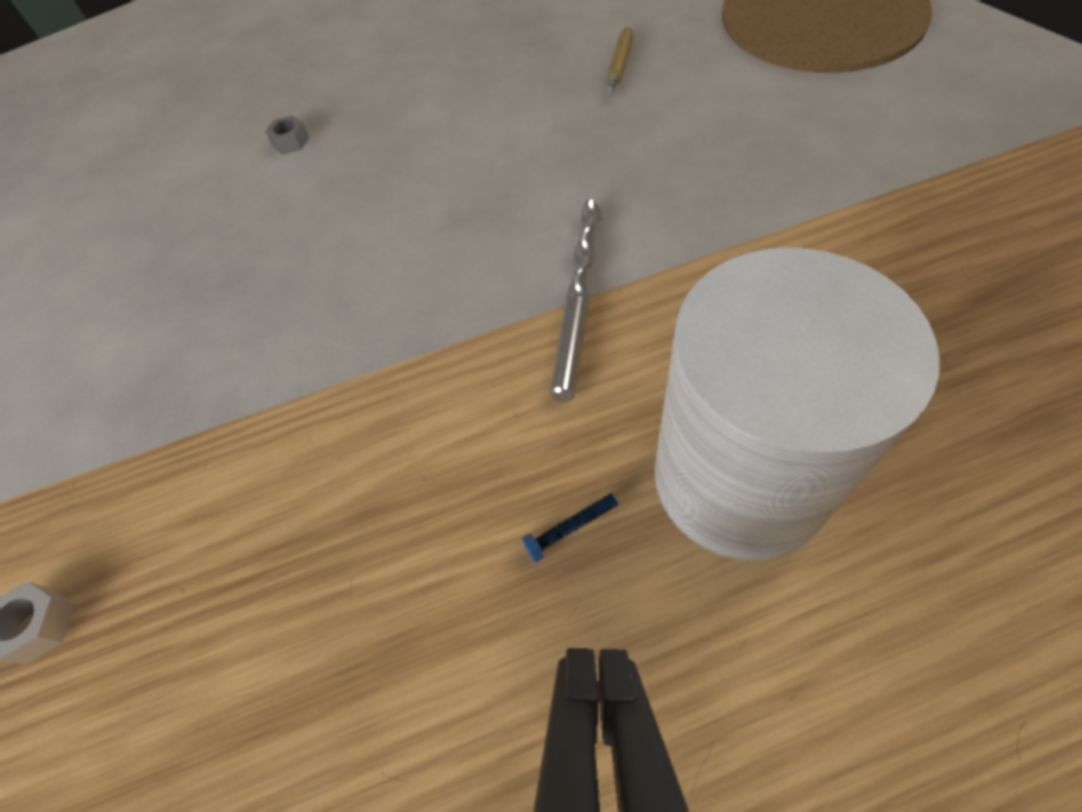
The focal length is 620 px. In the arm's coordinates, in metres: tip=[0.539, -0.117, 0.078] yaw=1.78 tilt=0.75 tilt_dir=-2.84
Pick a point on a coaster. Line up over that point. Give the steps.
Coaster: at (827, 31)
Where the gripper would land if lowered vertically: (598, 689)
Gap right in the picture: about 0.118 m
Gap up in the picture: about 0.295 m
Picture right, in the arm's axes = (cos(yaw), sin(yaw)) = (cos(1.78), sin(1.78)) = (-0.208, 0.978)
Picture up, in the arm's axes = (-sin(yaw), cos(yaw)) = (-0.978, -0.208)
Move = gap right * picture right + gap up * picture up = 0.118 * (-0.208, 0.978) + 0.295 * (-0.978, -0.208) = (-0.313, 0.054) m
Goal = tip + move = (0.539, -0.117) + (-0.313, 0.054) = (0.226, -0.063) m
Length of the move = sqrt((-0.313)^2 + 0.054^2) = 0.318 m
Already lined up (within 0.02 m)? 0.318 >= 0.02, so no
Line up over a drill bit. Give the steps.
Drill bit: at (575, 310)
Where the gripper would land if lowered vertically: (598, 689)
Gap right in the picture: about -0.005 m
Gap up in the picture: about 0.124 m
Picture right, in the arm's axes = (cos(yaw), sin(yaw)) = (cos(1.78), sin(1.78)) = (-0.208, 0.978)
Picture up, in the arm's axes = (-sin(yaw), cos(yaw)) = (-0.978, -0.208)
Move = gap right * picture right + gap up * picture up = -0.005 * (-0.208, 0.978) + 0.124 * (-0.978, -0.208) = (-0.120, -0.031) m
Goal = tip + move = (0.539, -0.117) + (-0.120, -0.031) = (0.419, -0.148) m
Length of the move = sqrt((-0.120)^2 + (-0.031)^2) = 0.124 m
Already lined up (within 0.02 m)? 0.124 >= 0.02, so no
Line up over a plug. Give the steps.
Plug: at (619, 60)
Where the gripper would land if lowered vertically: (598, 689)
Gap right in the picture: about 0.016 m
Gap up in the picture: about 0.279 m
Picture right, in the arm's axes = (cos(yaw), sin(yaw)) = (cos(1.78), sin(1.78)) = (-0.208, 0.978)
Picture up, in the arm's axes = (-sin(yaw), cos(yaw)) = (-0.978, -0.208)
Move = gap right * picture right + gap up * picture up = 0.016 * (-0.208, 0.978) + 0.279 * (-0.978, -0.208) = (-0.276, -0.042) m
Goal = tip + move = (0.539, -0.117) + (-0.276, -0.042) = (0.263, -0.159) m
Length of the move = sqrt((-0.276)^2 + (-0.042)^2) = 0.279 m
Already lined up (within 0.02 m)? 0.279 >= 0.02, so no
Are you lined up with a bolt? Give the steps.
Bolt: at (567, 526)
Where the gripper would land if lowered vertically: (598, 689)
Gap right in the picture: about -0.008 m
Gap up in the picture: about 0.044 m
Picture right, in the arm's axes = (cos(yaw), sin(yaw)) = (cos(1.78), sin(1.78)) = (-0.208, 0.978)
Picture up, in the arm's axes = (-sin(yaw), cos(yaw)) = (-0.978, -0.208)
Move = gap right * picture right + gap up * picture up = -0.008 * (-0.208, 0.978) + 0.044 * (-0.978, -0.208) = (-0.041, -0.017) m
Goal = tip + move = (0.539, -0.117) + (-0.041, -0.017) = (0.498, -0.134) m
Length of the move = sqrt((-0.041)^2 + (-0.017)^2) = 0.044 m
Lined up (within 0.02 m)? 0.044 >= 0.02, so no
